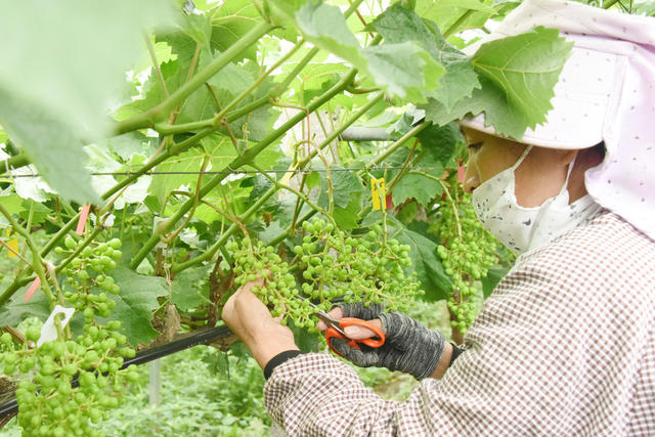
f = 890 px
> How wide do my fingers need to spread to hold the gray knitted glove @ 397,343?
The physical width of the gray knitted glove @ 397,343 comes out to 8cm.
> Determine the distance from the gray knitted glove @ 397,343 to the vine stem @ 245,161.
The gray knitted glove @ 397,343 and the vine stem @ 245,161 sit about 41cm from each other.
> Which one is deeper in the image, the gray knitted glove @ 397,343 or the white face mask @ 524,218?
Depth comparison of the white face mask @ 524,218 and the gray knitted glove @ 397,343: the farther is the gray knitted glove.
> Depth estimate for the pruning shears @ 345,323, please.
From the viewpoint of this photo, the pruning shears @ 345,323 is 112cm away.
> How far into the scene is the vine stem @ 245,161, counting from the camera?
The distance between the lens and the vine stem @ 245,161 is 97cm.
